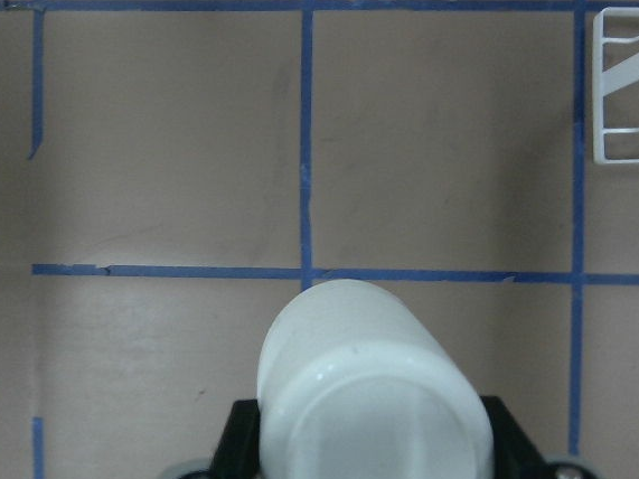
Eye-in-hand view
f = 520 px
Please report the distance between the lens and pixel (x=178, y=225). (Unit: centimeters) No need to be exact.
47
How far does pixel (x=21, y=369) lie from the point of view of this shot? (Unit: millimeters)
480
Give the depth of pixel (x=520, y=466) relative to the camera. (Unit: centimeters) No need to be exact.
12
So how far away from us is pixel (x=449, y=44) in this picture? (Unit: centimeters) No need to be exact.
45
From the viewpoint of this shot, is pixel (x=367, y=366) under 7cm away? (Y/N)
N
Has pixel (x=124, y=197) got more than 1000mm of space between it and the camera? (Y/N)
N
